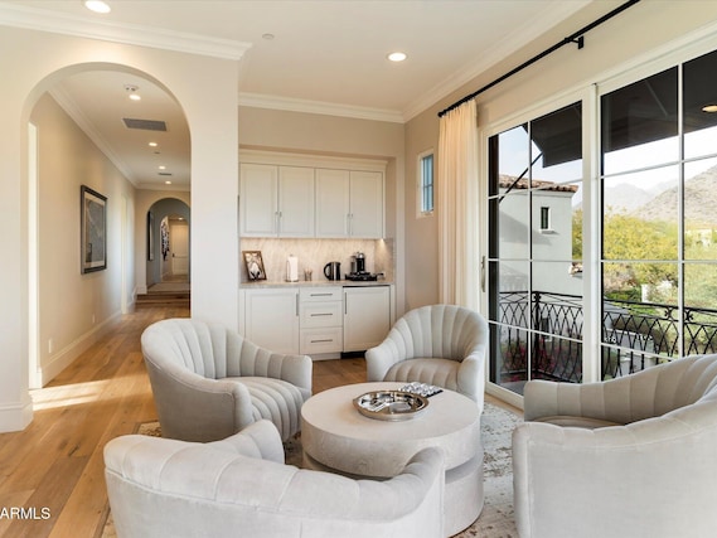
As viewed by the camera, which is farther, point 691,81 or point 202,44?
point 202,44

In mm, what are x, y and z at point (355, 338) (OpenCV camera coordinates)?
(-28, 822, 5352)

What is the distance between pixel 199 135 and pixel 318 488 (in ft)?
10.5

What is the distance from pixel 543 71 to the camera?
321 centimetres

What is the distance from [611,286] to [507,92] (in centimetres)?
176

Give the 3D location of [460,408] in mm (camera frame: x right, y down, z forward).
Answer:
(506, 692, 2227)

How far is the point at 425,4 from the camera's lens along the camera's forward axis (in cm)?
302

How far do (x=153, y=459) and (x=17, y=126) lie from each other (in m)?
3.22

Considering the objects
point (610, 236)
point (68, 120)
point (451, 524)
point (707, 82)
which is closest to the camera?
point (451, 524)

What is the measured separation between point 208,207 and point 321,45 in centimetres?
158

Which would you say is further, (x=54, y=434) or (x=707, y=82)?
(x=54, y=434)

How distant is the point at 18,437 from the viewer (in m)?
3.02

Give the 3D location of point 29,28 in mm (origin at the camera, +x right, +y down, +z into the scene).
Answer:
(-2281, -1670, 3156)

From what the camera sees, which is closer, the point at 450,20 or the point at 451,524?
the point at 451,524

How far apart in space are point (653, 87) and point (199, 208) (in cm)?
309

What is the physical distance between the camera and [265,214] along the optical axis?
17.2ft

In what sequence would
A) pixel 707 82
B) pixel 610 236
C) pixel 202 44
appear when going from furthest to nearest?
pixel 202 44 > pixel 610 236 > pixel 707 82

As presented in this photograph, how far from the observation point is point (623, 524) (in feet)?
4.60

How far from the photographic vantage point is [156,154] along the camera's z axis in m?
7.45

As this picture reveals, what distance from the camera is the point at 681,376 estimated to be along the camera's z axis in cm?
188

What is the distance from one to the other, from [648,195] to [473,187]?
4.97 ft

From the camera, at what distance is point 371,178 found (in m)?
5.65

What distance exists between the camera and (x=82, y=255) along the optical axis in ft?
18.5
